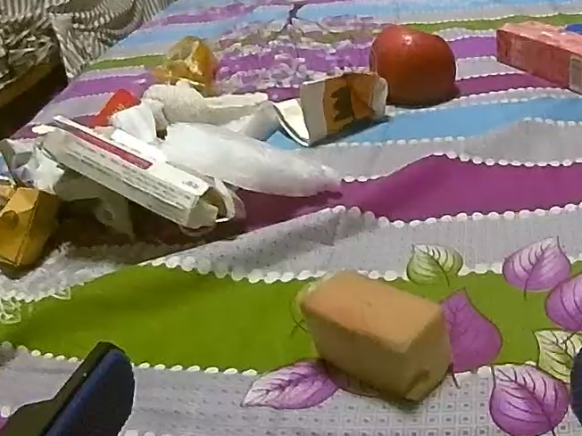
the tan sponge - width (cm): 6.4
the tan sponge depth value (cm): 19.2
